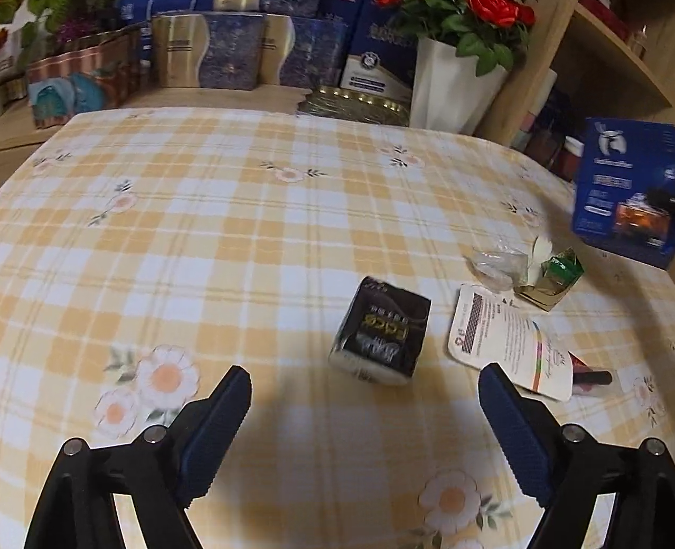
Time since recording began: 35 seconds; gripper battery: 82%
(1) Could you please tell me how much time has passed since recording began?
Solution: 35 seconds have passed since recording began.
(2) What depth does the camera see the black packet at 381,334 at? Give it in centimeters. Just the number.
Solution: 18
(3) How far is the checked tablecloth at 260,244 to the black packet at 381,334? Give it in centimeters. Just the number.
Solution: 12
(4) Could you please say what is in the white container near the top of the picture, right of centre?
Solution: Red flowers with green leaves
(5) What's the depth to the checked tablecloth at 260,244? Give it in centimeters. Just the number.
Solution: 24
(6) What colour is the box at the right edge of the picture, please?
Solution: Mostly dark blue
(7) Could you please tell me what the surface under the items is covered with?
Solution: It is covered with a checked cloth with a floral pattern.
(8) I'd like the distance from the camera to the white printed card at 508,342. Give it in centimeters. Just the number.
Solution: 20
